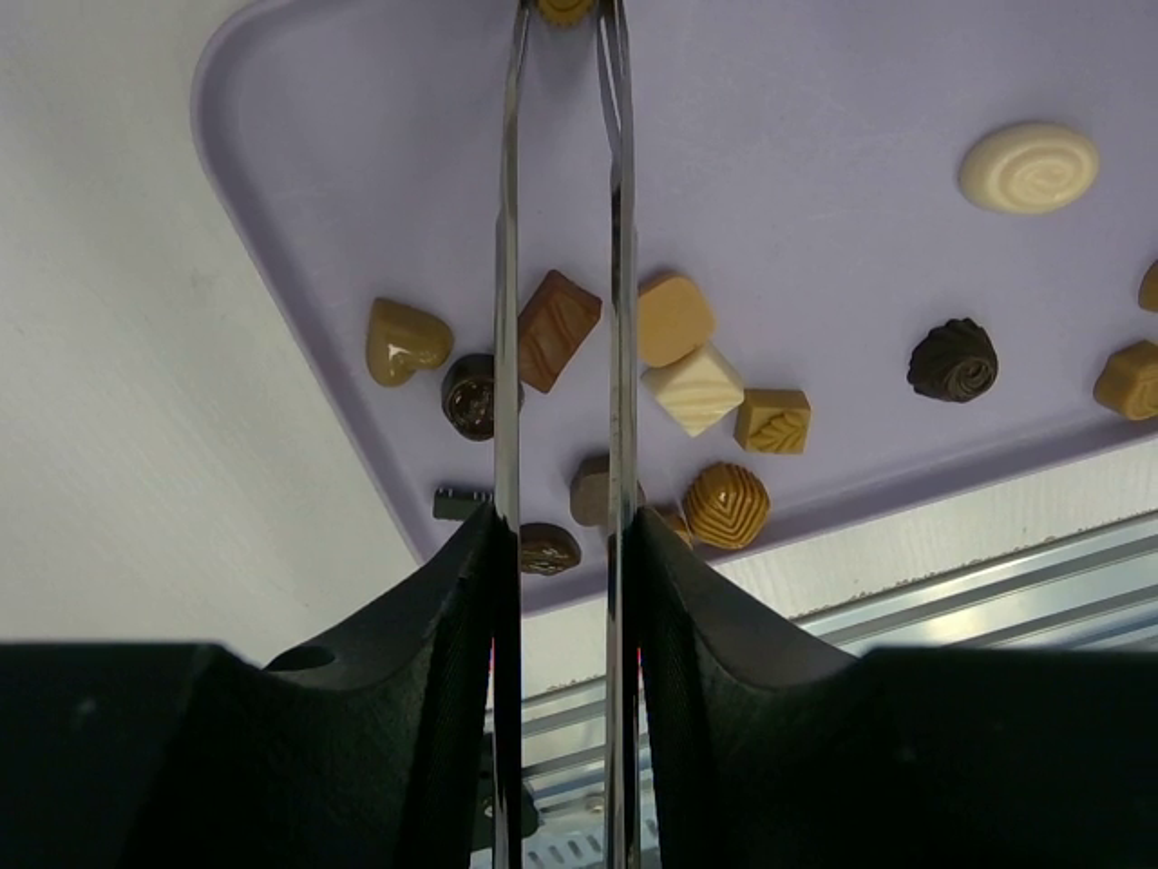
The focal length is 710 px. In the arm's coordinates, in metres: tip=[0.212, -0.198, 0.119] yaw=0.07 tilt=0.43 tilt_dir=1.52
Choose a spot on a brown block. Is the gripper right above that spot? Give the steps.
Brown block: pixel (773, 417)
Spot straight below the gripper: (551, 369)
Offset right in the image ≈ 0.078 m
Offset up in the image ≈ -0.019 m
Image right, in the arm's axes = (cos(yaw), sin(yaw)) = (cos(0.07), sin(0.07)) = (0.998, 0.070)
Image up, in the arm's axes = (-sin(yaw), cos(yaw)) = (-0.070, 0.998)
Move = offset right · image right + offset up · image up = 0.078 · (0.998, 0.070) + (-0.019) · (-0.070, 0.998) = (0.079, -0.014) m
New position = tip + move = (0.212, -0.198) + (0.079, -0.014) = (0.291, -0.212) m
Distance to move = √(0.079² + (-0.014)²) = 0.080 m
Lined up (within 0.02 m)? 0.080 ≥ 0.02, so no
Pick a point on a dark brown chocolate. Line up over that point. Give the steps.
Dark brown chocolate: pixel (467, 384)
Spot straight below the gripper: (551, 369)
Offset right in the image ≈ -0.027 m
Offset up in the image ≈ -0.005 m
Image right, in the arm's axes = (cos(yaw), sin(yaw)) = (cos(0.07), sin(0.07)) = (0.998, 0.070)
Image up, in the arm's axes = (-sin(yaw), cos(yaw)) = (-0.070, 0.998)
Move = offset right · image right + offset up · image up = -0.027 · (0.998, 0.070) + (-0.005) · (-0.070, 0.998) = (-0.027, -0.007) m
New position = tip + move = (0.212, -0.198) + (-0.027, -0.007) = (0.185, -0.205) m
Distance to move = √((-0.027)² + (-0.007)²) = 0.028 m
Lined up before the move (within 0.02 m)? 0.028 ≥ 0.02, so no
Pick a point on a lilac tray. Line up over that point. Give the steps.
Lilac tray: pixel (806, 127)
Spot straight below the gripper: (551, 369)
Offset right in the image ≈ 0.078 m
Offset up in the image ≈ 0.074 m
Image right, in the arm's axes = (cos(yaw), sin(yaw)) = (cos(0.07), sin(0.07)) = (0.998, 0.070)
Image up, in the arm's axes = (-sin(yaw), cos(yaw)) = (-0.070, 0.998)
Move = offset right · image right + offset up · image up = 0.078 · (0.998, 0.070) + 0.074 · (-0.070, 0.998) = (0.073, 0.079) m
New position = tip + move = (0.212, -0.198) + (0.073, 0.079) = (0.285, -0.119) m
Distance to move = √(0.073² + 0.079²) = 0.108 m
Lined up before the move (within 0.02 m)? 0.108 ≥ 0.02, so no
